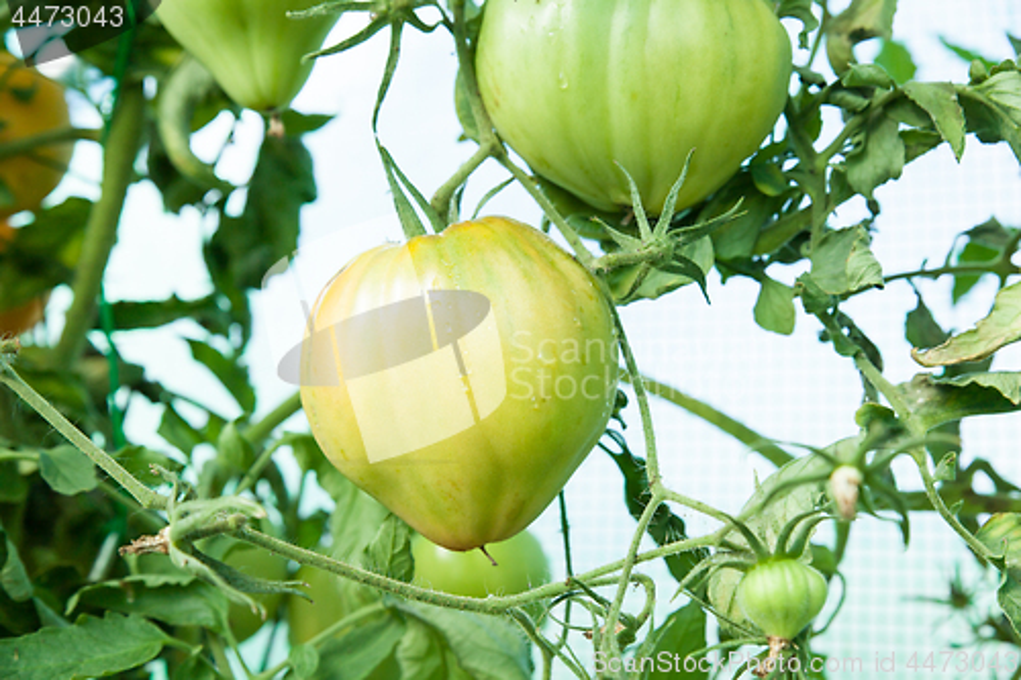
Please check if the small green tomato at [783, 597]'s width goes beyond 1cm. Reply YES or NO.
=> YES
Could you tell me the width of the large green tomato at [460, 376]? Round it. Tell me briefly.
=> About 8cm across.
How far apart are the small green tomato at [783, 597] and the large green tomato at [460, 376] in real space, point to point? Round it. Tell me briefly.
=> They're about 10cm apart.
